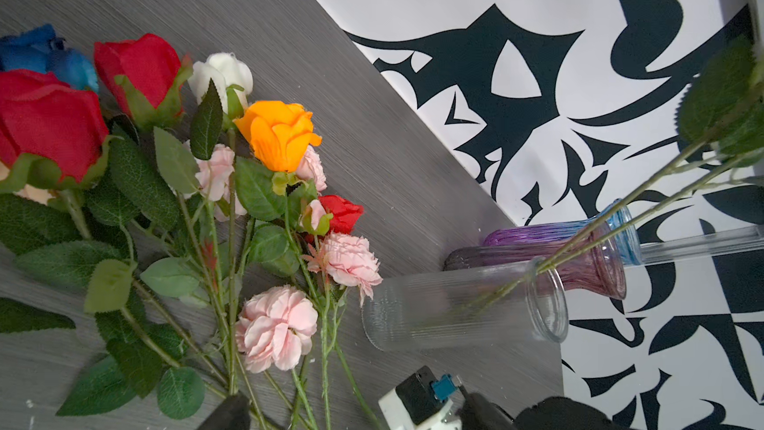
With image rows numbered from the top starting at zero, is the row number of the pink ruffled bloom at (277, 324) larger than that of the big leaf at (101, 392)?
1) no
2) yes
1
Pushing the pink ruffled bloom at (277, 324) in a straight line until it touches the big leaf at (101, 392): which way does the pink ruffled bloom at (277, 324) travel in the camera's view, right or left?
1) left
2) right
1
Taking error as where the robot ended minus where it should be, in image x increasing rightward: if it should be at the white rose at (221, 69) but ended at the big leaf at (101, 392), is the error positive or negative?
1) negative
2) positive
1
If the photo is cropped starting at the upper edge, would the big leaf at (101, 392) be removed before the white rose at (221, 69)?
1) yes
2) no
2
